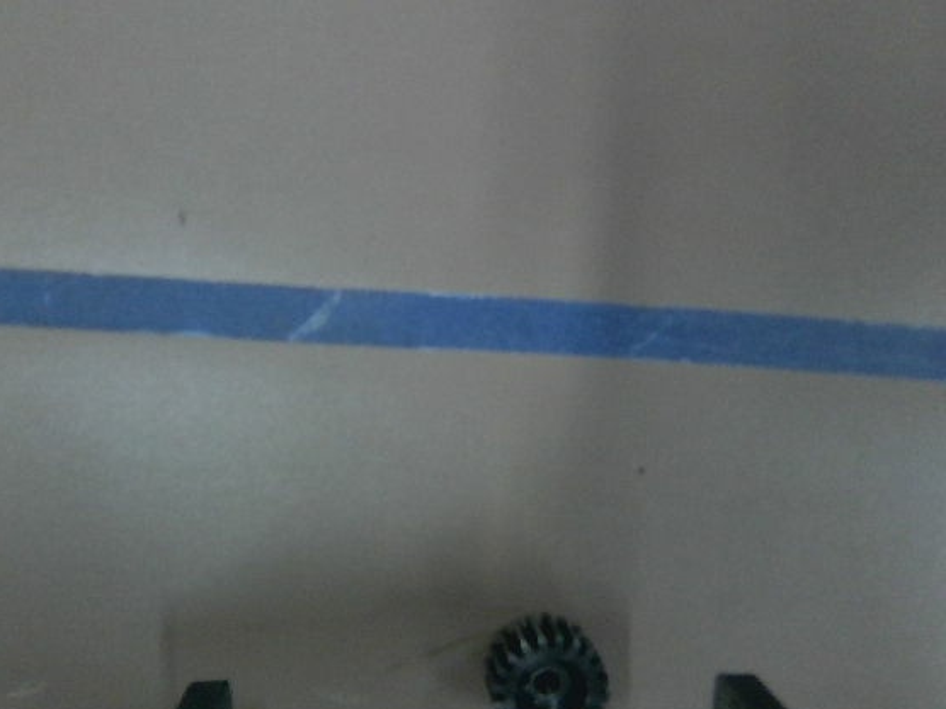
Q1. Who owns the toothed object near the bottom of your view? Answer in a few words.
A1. Can't tell from the photo.

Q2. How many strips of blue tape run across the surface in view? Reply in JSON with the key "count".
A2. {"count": 1}

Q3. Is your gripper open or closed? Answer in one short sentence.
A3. My gripper looks open, with its two dark fingertips well apart at the bottom edge.

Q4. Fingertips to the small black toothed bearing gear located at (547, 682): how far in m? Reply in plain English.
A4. The distance from the fingertips to the small black toothed bearing gear located at (547, 682) is 0.020 m.

